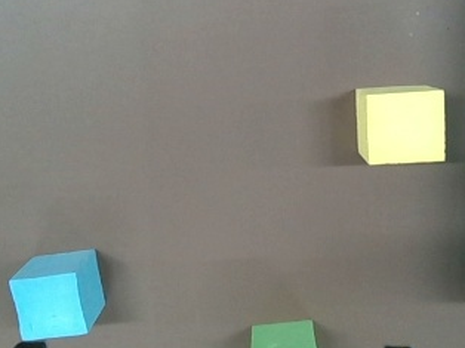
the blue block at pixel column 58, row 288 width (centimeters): 7.9
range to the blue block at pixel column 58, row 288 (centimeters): 50.1
